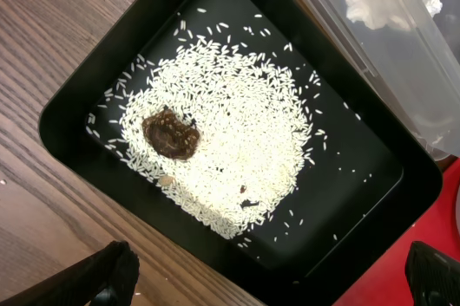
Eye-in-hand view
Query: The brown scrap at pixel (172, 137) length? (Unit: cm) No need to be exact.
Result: 5
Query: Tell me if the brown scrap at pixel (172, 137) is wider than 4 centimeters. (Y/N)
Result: N
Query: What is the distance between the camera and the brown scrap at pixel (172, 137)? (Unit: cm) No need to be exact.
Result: 22
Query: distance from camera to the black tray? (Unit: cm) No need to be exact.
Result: 29
